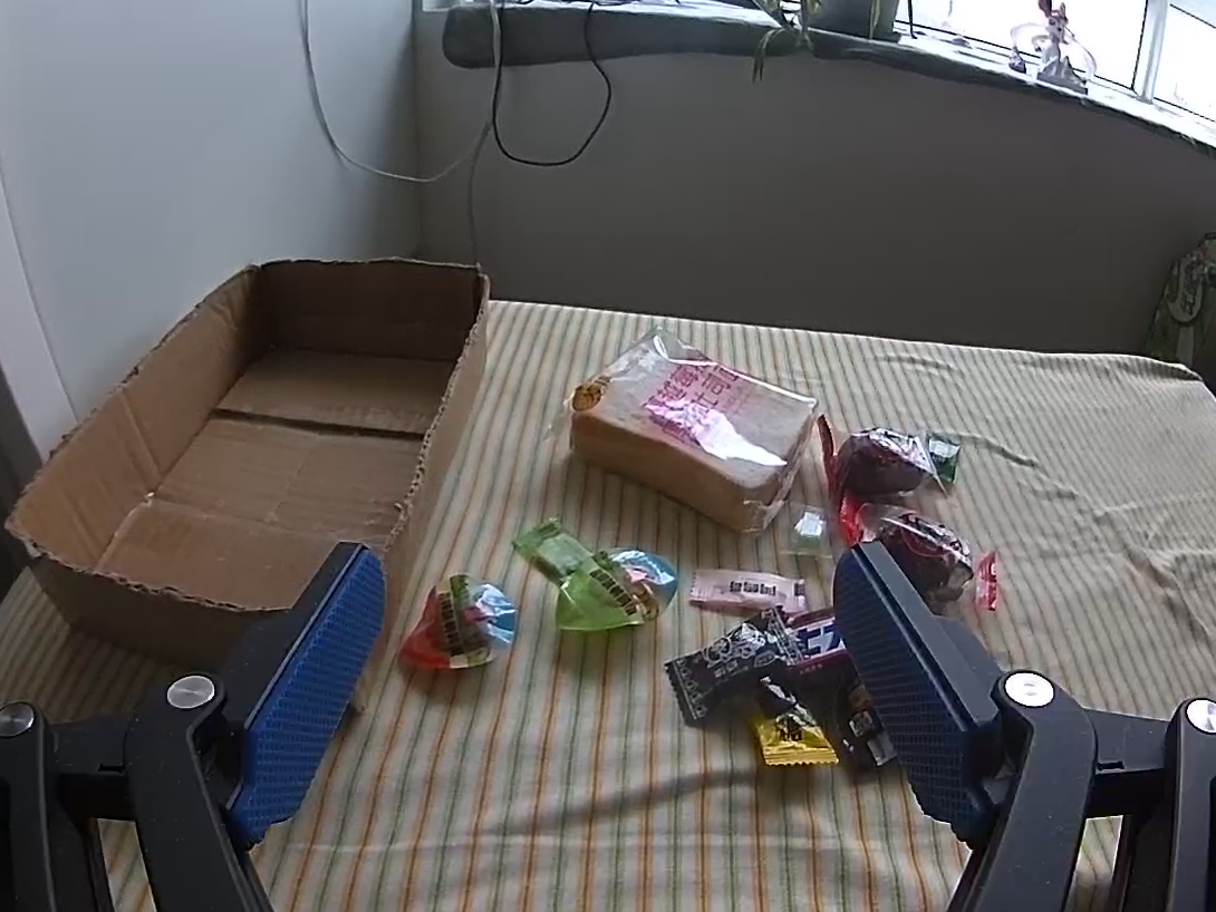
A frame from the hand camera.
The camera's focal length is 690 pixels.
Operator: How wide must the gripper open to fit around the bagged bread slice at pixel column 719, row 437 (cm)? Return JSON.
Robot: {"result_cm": 7.3}
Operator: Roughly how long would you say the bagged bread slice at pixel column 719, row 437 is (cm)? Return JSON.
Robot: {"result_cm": 11.1}
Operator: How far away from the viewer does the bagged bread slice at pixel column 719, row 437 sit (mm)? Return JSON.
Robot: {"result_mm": 325}
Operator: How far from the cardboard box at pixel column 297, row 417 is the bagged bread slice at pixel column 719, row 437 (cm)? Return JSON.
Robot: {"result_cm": 23.4}
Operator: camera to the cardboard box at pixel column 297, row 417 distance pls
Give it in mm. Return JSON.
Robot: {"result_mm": 364}
